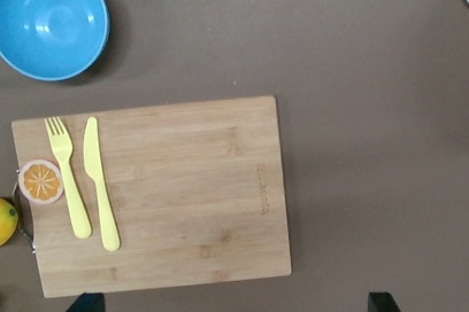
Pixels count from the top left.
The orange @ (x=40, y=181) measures 5.6 cm across.
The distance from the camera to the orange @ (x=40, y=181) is 55.8 cm.
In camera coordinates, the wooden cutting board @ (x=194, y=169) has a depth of 56.3 cm.
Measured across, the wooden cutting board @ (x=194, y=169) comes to 32.4 cm.
